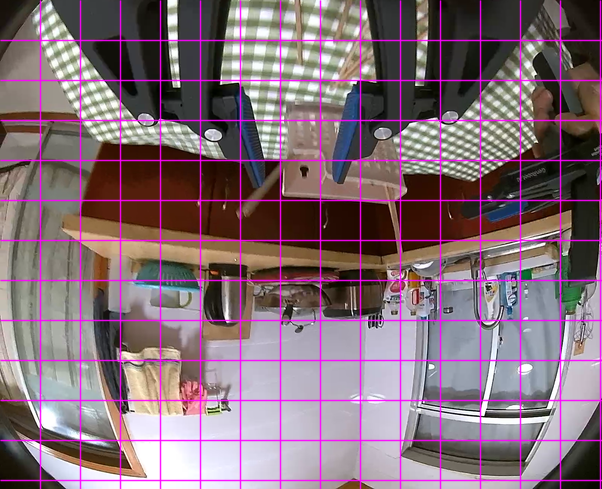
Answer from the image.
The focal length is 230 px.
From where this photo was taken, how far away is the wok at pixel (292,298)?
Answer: Looks like 90.1 cm.
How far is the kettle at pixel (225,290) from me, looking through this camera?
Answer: Somewhere near 77.2 cm.
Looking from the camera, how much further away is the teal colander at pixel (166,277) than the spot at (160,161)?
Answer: 19.6 cm.
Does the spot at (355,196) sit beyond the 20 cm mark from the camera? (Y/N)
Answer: Y
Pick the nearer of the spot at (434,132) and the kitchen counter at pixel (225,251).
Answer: The spot at (434,132) is nearer.
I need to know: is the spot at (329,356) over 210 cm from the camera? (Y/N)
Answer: N
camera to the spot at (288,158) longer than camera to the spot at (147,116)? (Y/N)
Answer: Y
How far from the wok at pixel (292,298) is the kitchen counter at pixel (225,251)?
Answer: Approximately 41.7 cm.
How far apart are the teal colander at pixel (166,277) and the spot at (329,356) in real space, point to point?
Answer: Around 116.3 cm, point to point.
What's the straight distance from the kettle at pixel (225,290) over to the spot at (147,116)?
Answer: roughly 77.8 cm
